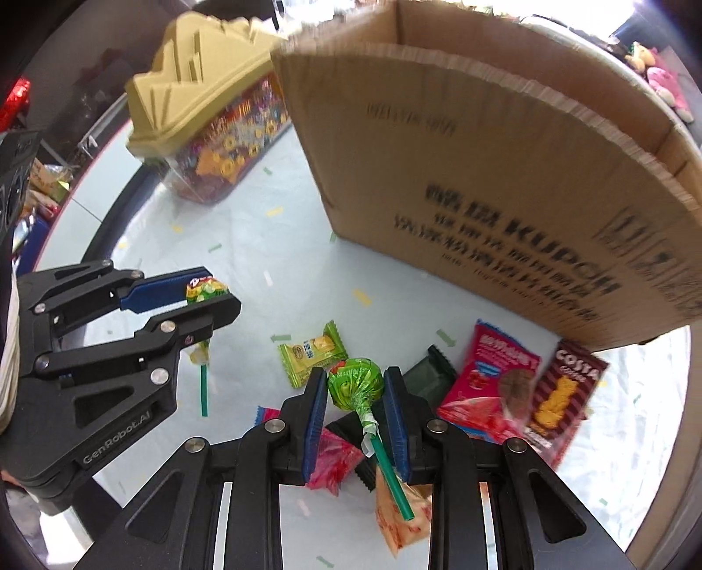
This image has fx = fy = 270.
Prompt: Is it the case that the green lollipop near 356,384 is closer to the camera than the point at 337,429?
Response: Yes

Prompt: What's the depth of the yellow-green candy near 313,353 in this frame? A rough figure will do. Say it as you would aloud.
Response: Sixteen centimetres

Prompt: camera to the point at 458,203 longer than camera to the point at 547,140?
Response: Yes

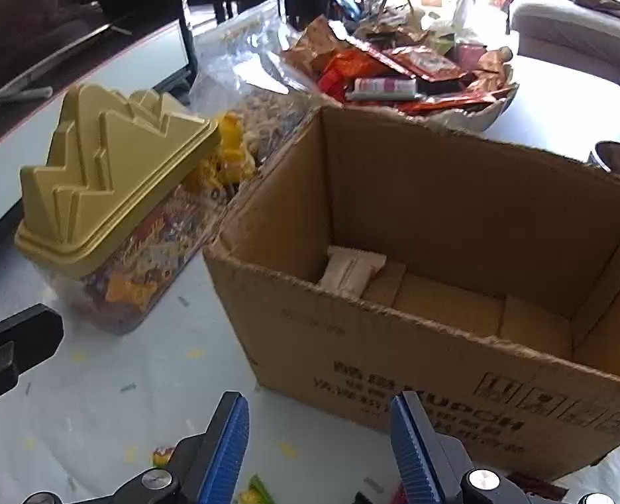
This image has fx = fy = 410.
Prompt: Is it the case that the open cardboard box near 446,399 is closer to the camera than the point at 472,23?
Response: Yes

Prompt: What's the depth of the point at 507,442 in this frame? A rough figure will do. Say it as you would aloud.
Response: Nineteen centimetres

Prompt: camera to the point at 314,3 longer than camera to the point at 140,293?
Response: Yes

